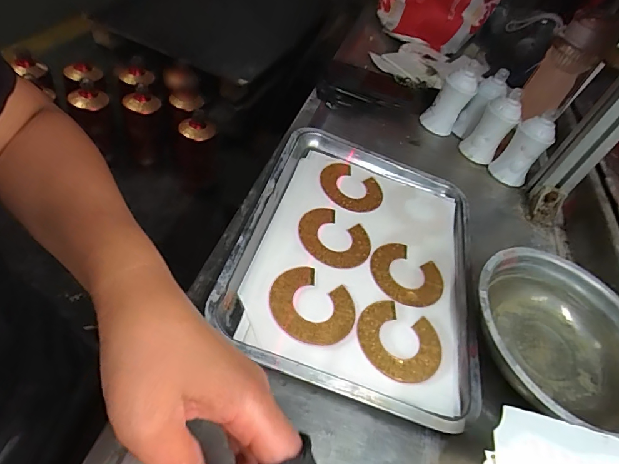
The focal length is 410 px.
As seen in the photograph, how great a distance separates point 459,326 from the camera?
432 millimetres

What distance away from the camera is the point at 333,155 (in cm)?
56.7

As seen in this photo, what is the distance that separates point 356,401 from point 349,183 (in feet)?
0.937

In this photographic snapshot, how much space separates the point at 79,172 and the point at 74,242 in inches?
2.91

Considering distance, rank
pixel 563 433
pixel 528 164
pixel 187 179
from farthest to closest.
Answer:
pixel 187 179, pixel 528 164, pixel 563 433

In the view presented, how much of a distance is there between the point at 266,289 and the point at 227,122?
1.315m

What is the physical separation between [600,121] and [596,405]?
0.363 meters

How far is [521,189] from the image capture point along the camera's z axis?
2.172ft

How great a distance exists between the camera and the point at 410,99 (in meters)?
0.764

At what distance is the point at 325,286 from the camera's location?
0.418 m

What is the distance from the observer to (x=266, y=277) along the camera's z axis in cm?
39.8

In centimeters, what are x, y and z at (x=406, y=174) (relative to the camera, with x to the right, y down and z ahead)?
(13.5, -8.1, 57.7)

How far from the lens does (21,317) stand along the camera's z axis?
34.8cm

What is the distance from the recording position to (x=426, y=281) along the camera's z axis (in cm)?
46.2

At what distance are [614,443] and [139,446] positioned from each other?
0.351 m

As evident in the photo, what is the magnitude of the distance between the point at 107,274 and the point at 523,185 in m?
0.645

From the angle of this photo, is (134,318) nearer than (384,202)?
Yes

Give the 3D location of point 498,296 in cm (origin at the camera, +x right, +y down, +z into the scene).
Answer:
(21.5, 7.3, 46.8)

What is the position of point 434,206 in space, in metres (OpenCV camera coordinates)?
(0.169, -0.034, 0.555)

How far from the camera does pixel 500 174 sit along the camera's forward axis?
0.667 meters

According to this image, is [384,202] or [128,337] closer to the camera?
[128,337]

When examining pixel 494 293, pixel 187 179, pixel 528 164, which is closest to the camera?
pixel 494 293

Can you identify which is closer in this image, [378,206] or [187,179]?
[378,206]
